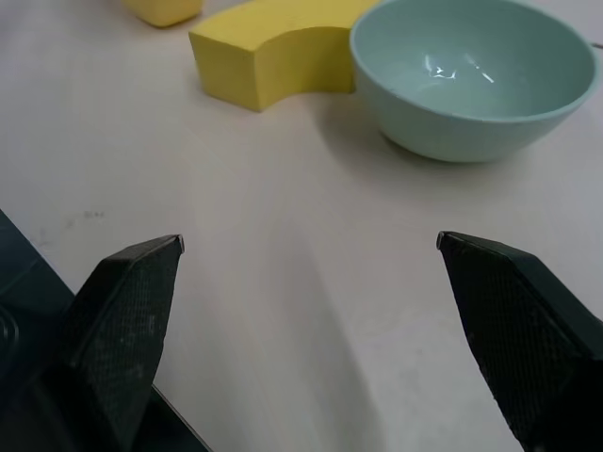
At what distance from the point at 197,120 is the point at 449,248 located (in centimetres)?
21.9

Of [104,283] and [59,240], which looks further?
[59,240]

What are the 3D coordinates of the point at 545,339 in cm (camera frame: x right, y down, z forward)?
(4.2, 1.9, 6.2)

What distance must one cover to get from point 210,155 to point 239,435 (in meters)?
0.17

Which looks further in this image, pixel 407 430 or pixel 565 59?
pixel 565 59

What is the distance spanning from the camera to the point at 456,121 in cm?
17.6

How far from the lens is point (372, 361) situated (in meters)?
0.16

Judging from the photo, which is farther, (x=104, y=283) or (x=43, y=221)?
(x=43, y=221)

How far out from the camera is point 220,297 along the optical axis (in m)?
0.18

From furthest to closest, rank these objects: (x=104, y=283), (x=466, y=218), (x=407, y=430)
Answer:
1. (x=466, y=218)
2. (x=407, y=430)
3. (x=104, y=283)

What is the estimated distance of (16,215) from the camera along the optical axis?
0.22 meters

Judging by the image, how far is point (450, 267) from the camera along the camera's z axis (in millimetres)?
98

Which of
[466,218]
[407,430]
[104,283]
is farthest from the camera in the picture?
[466,218]

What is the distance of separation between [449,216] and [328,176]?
73mm

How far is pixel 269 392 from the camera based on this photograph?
15.7 centimetres

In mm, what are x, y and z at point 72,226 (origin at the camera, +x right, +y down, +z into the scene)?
(-130, 1, 213)

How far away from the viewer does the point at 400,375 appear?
158mm

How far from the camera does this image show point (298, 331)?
0.563 feet

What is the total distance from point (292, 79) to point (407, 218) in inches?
5.23

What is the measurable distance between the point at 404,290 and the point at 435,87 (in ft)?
0.52

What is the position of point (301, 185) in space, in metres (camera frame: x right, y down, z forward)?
(0.003, -0.024, 0.224)

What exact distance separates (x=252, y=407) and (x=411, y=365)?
0.228 ft

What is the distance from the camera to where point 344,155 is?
236 mm
